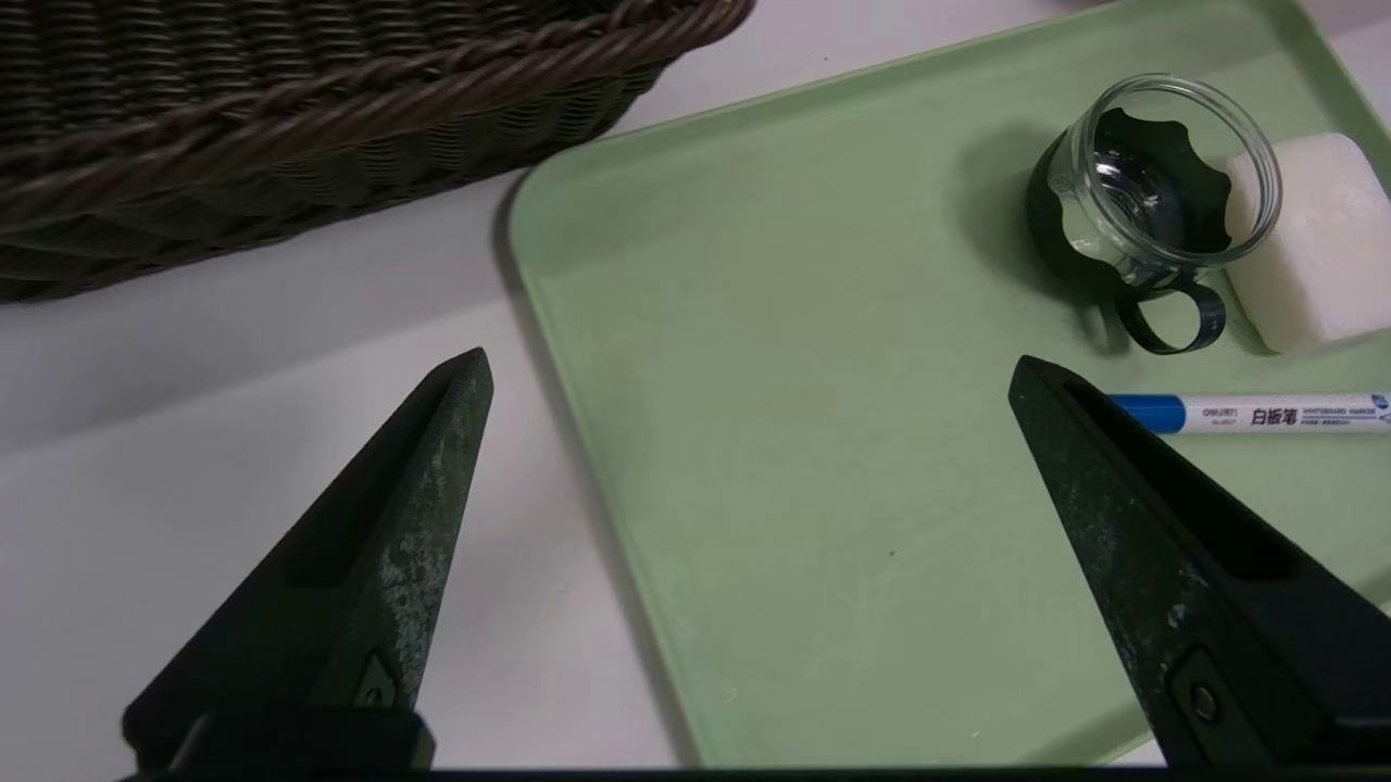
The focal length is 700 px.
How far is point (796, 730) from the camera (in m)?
0.23
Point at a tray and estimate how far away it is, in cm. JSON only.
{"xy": [794, 291], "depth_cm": 26.9}
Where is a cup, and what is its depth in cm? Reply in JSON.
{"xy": [1127, 183], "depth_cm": 27.1}
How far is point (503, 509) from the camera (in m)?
0.24
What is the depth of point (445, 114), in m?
0.17
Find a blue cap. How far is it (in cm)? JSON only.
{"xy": [1170, 416], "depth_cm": 25.7}
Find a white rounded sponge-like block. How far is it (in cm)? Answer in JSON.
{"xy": [1311, 284], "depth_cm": 26.4}
